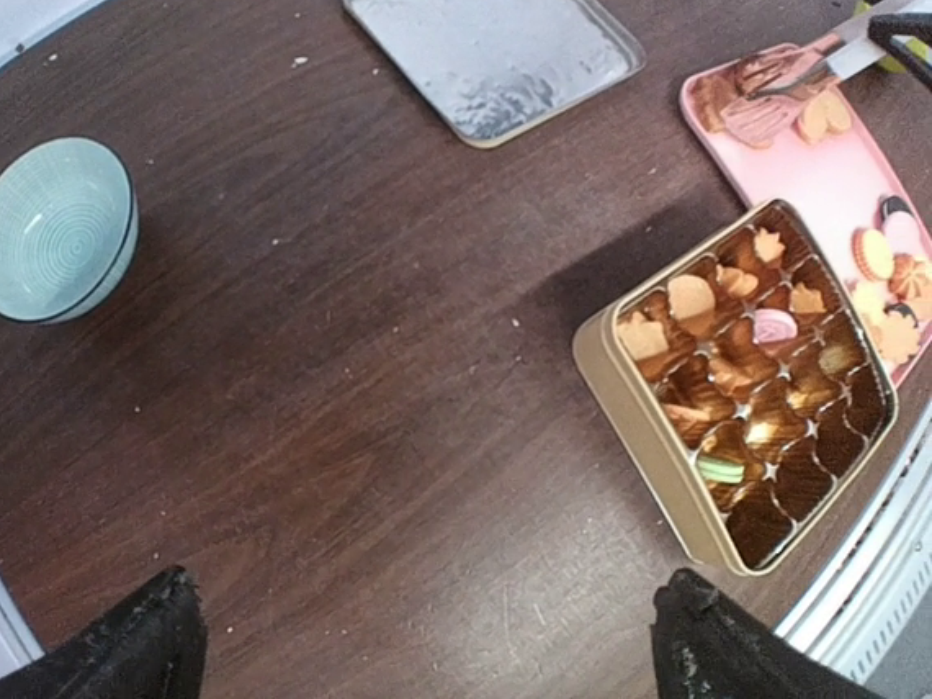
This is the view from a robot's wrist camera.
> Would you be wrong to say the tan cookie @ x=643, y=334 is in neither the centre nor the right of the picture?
yes
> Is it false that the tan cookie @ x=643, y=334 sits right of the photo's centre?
no
